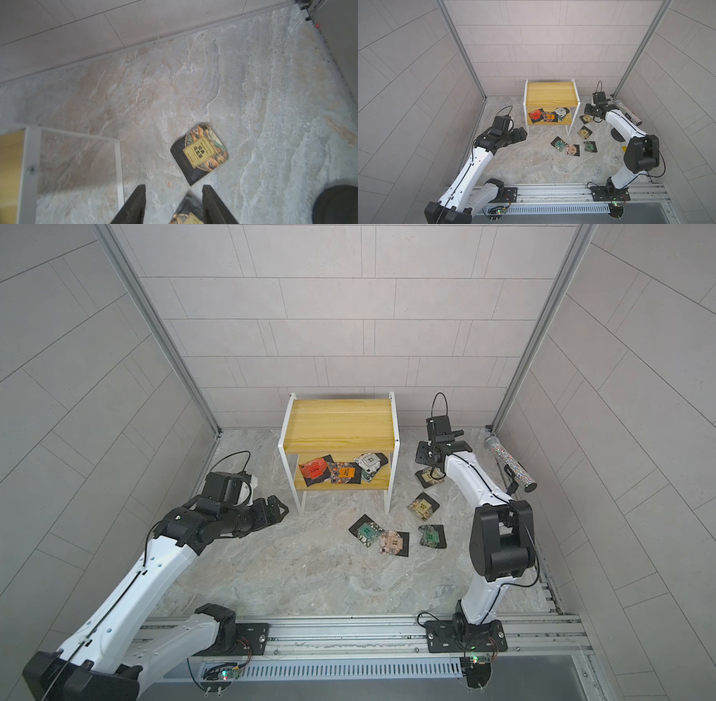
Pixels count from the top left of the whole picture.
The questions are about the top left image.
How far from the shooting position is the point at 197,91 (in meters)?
0.27

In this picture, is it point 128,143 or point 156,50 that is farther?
point 156,50

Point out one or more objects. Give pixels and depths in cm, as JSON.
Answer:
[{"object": "tan bag", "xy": [199, 153], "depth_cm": 24.3}]

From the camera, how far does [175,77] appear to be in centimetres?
29.0

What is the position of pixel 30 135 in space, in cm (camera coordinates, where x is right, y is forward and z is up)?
(-13.4, 11.7, -1.4)

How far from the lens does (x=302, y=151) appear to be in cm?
22.0

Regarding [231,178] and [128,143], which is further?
[128,143]

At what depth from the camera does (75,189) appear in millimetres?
269

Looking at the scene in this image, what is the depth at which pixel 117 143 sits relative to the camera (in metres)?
0.28

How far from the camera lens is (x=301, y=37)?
0.26m

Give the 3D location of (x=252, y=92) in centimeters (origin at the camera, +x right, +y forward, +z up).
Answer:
(16.1, 25.6, 5.0)

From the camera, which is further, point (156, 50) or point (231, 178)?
point (156, 50)

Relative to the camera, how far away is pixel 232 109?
0.835ft

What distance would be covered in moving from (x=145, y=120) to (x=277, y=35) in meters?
0.34

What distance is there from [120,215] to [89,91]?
0.34m

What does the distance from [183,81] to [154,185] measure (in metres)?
0.21

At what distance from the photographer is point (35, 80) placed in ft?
1.18

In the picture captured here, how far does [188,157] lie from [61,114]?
13.04 inches
